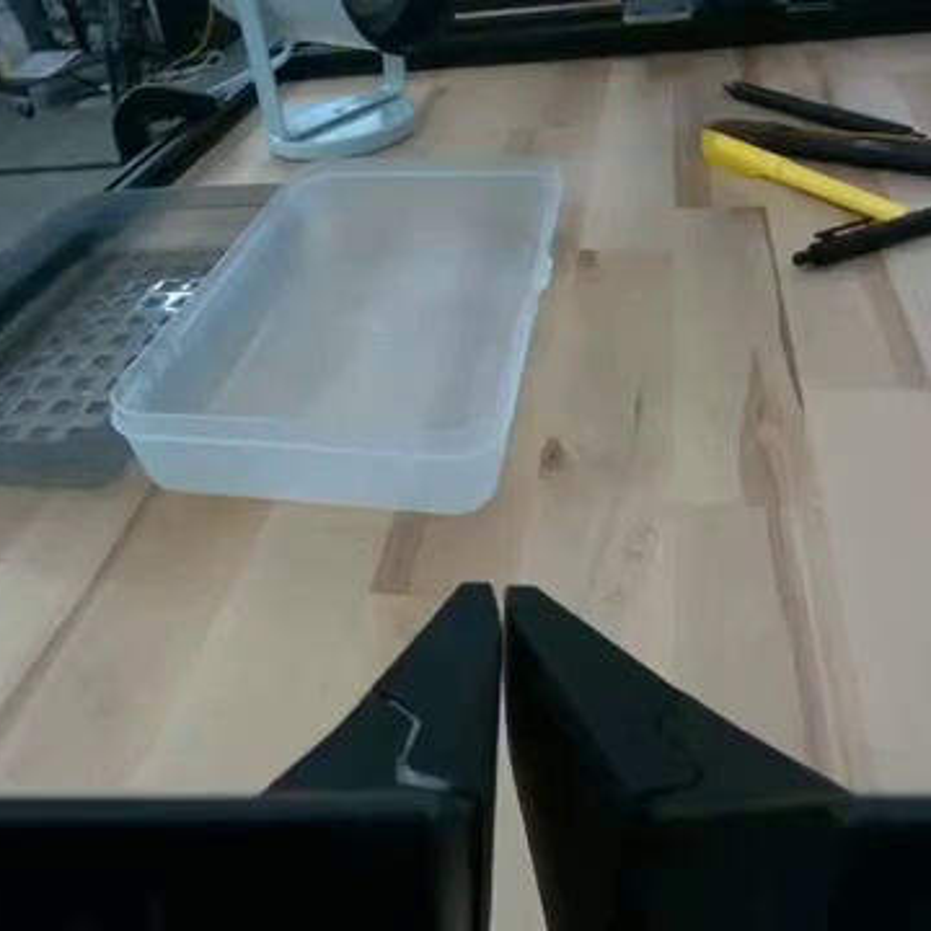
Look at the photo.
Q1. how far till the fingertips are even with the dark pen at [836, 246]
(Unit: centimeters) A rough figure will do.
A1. 20

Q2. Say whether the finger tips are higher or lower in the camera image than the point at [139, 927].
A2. higher

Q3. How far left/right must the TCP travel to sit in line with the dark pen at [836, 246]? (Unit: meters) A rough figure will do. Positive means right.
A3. 0.13

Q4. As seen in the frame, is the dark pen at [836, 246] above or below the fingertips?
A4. above

